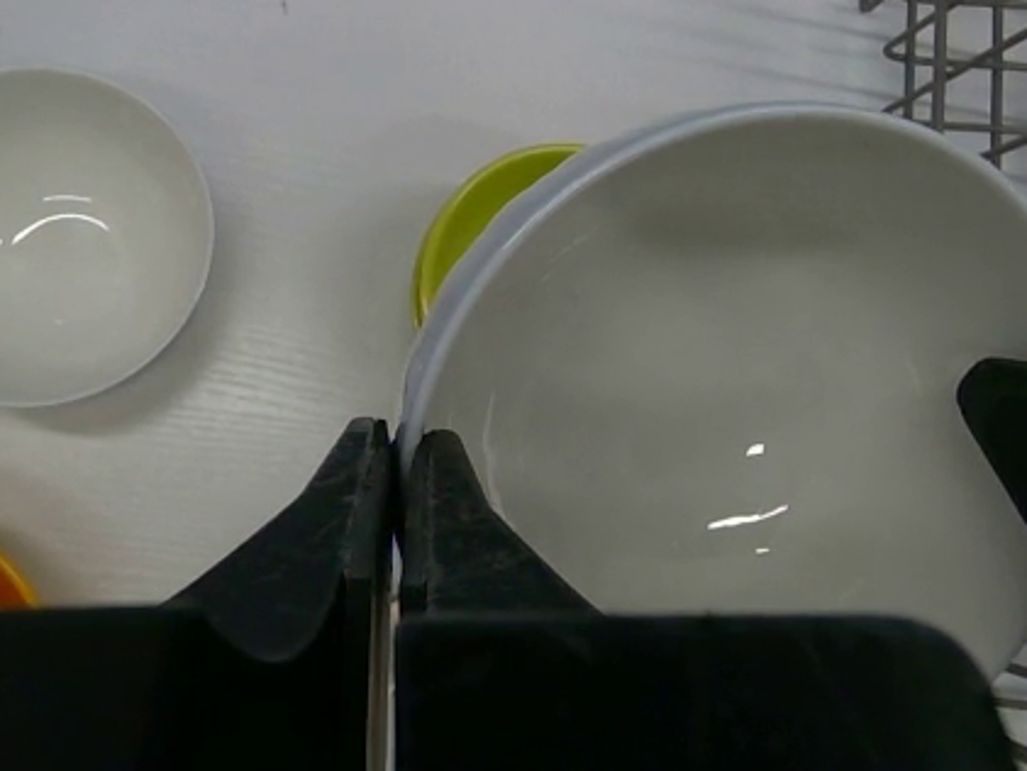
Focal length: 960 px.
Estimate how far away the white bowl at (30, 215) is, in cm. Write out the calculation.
Physical size ≈ 11.8 cm
Opposite edges: (30, 71), (30, 406)
Apparent size = 406 - 71 = 335 px
Depth = focal length × physical size / apparent size = 960 × 11.8 / 335 = 33.8 cm
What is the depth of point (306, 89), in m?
0.405
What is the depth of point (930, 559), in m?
0.179
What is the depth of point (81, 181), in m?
0.362
